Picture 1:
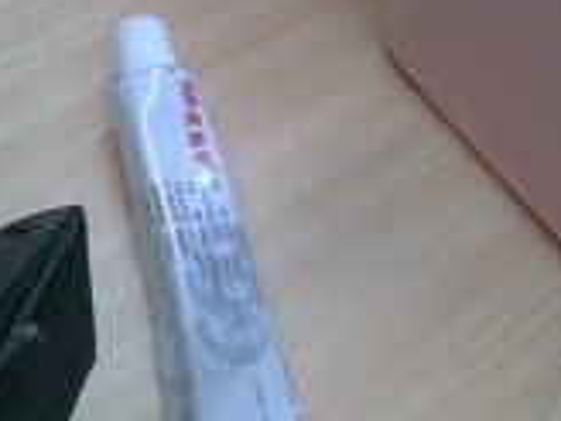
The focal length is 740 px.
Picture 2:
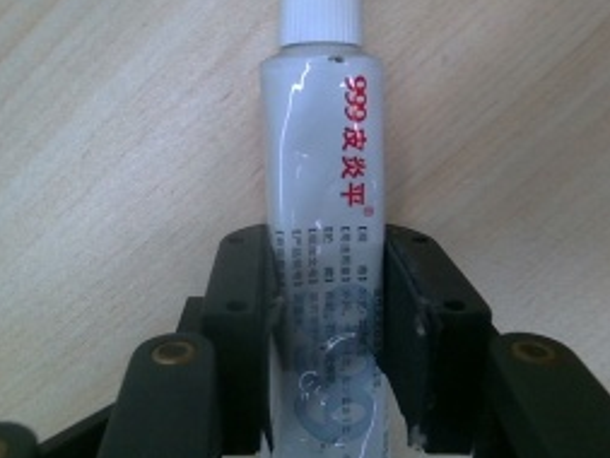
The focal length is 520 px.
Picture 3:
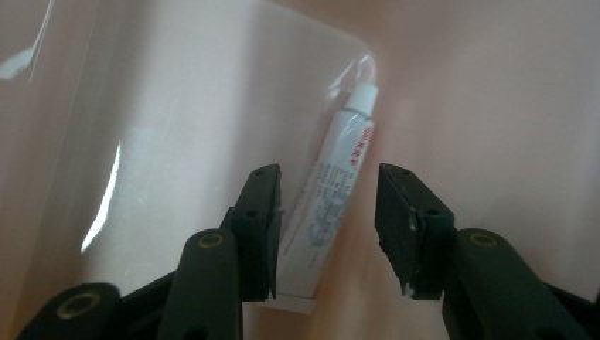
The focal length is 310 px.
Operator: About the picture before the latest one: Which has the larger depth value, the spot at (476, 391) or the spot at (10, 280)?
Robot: I'd go with the spot at (10, 280).
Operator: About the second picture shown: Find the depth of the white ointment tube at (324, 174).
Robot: Approximately 84mm.
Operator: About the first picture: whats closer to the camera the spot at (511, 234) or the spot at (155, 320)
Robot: The spot at (155, 320), by the look of it.
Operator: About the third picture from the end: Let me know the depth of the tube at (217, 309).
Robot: Maybe 152mm.
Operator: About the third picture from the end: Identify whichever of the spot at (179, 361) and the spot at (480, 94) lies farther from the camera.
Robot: The spot at (480, 94) lies farther out.
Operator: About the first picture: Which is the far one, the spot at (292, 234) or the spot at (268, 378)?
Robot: The spot at (292, 234) is the farther one.
